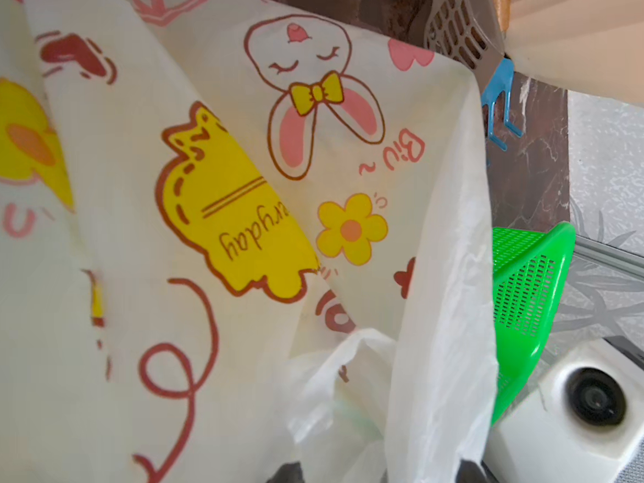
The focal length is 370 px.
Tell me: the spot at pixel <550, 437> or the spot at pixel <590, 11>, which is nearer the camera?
The spot at pixel <550, 437>

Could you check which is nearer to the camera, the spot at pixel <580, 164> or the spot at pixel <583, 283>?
The spot at pixel <580, 164>

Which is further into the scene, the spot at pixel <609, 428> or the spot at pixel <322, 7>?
The spot at pixel <322, 7>

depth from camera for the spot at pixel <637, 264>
0.677 metres

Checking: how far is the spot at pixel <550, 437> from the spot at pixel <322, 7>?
0.258 metres

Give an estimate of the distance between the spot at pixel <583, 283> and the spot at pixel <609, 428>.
0.782 metres

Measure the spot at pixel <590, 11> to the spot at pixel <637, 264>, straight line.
0.634 metres

